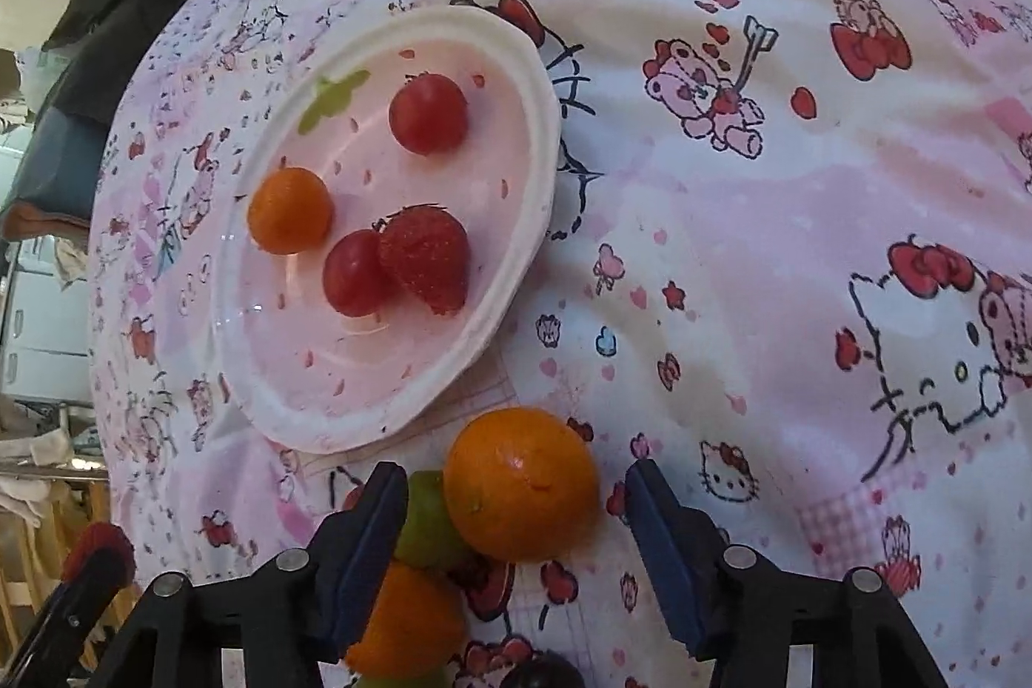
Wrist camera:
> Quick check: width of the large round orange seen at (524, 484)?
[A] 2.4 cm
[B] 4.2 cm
B
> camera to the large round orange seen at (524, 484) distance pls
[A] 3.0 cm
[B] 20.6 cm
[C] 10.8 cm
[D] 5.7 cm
C
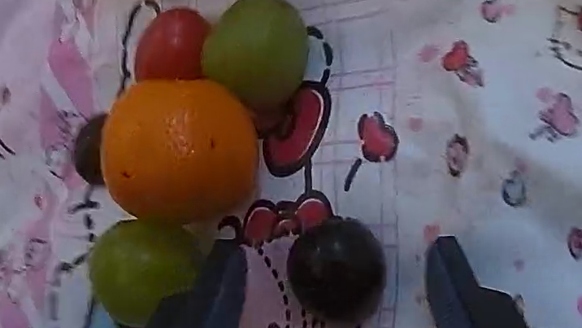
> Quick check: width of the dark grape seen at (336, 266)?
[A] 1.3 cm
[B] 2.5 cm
B
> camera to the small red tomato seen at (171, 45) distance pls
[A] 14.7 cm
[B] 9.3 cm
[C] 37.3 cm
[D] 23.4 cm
A
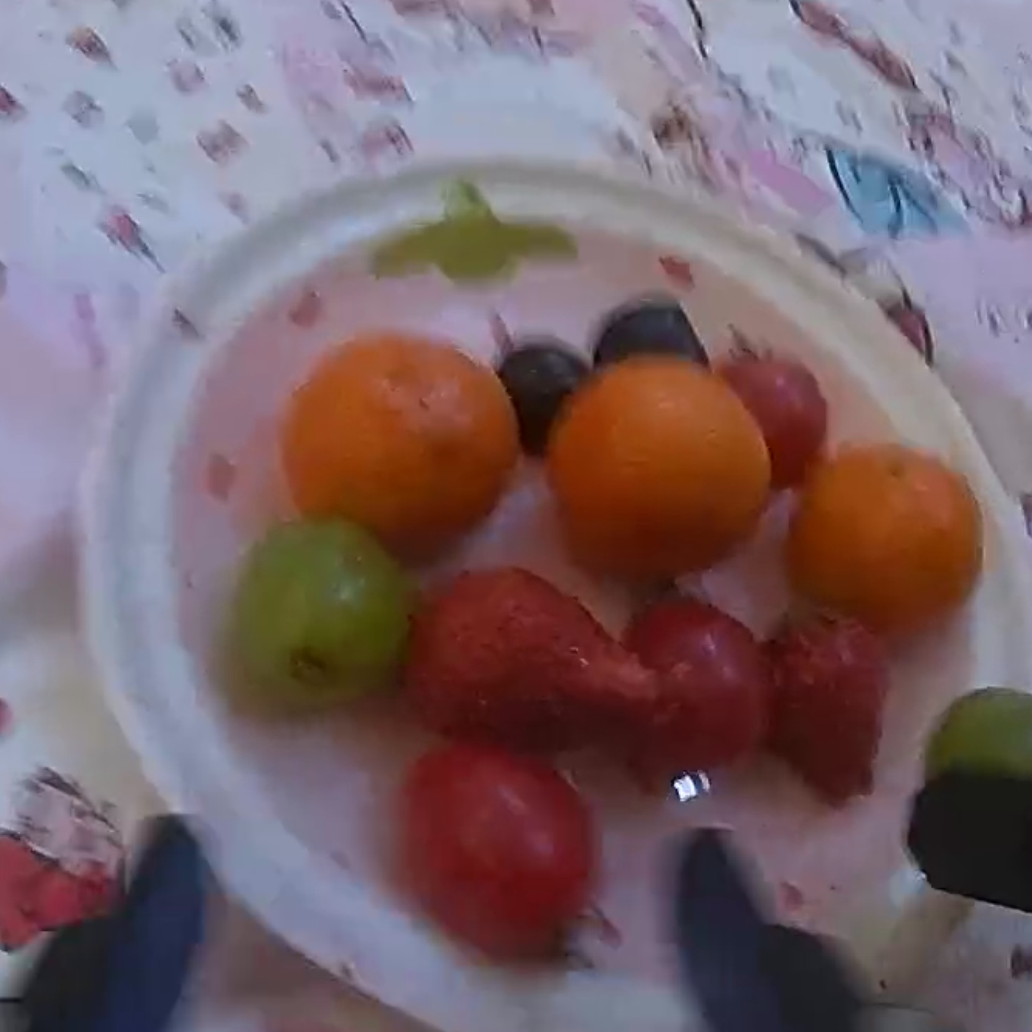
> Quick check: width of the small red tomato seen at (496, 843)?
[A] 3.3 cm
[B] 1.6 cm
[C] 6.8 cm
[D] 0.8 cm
A
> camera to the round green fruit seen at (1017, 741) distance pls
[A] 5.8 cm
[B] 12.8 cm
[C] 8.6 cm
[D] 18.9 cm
B
